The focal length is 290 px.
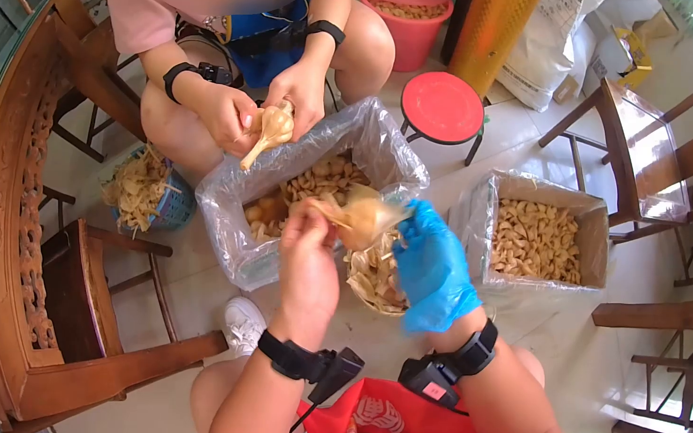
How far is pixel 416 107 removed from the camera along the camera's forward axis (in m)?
0.675

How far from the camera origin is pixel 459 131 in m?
0.665

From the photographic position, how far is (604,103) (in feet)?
1.649

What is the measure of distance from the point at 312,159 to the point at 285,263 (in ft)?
1.248

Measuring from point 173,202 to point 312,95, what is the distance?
59.6 cm

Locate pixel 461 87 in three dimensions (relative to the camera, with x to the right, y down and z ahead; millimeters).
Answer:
(309, -346, 680)

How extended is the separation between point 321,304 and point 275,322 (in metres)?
0.050

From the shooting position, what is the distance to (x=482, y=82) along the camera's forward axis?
0.760 m

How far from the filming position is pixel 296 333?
0.859 ft

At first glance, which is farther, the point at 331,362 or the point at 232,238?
the point at 232,238

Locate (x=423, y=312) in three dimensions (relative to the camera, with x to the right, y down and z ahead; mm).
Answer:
(68, 86, 241)

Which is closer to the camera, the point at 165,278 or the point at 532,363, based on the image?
the point at 532,363

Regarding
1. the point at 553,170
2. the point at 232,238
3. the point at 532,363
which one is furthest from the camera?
the point at 553,170

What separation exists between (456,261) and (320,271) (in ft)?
0.443

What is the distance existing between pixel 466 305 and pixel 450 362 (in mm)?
58

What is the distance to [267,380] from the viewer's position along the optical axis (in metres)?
0.245

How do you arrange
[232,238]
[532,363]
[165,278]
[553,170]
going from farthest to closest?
[553,170] → [165,278] → [232,238] → [532,363]

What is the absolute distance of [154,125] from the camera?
1.372ft

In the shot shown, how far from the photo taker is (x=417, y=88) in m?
0.693

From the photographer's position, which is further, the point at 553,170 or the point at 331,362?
the point at 553,170

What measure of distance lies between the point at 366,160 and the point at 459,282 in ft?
1.522

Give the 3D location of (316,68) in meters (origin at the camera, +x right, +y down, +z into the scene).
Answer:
(-0.041, -0.197, 0.349)

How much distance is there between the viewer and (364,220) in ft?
1.029
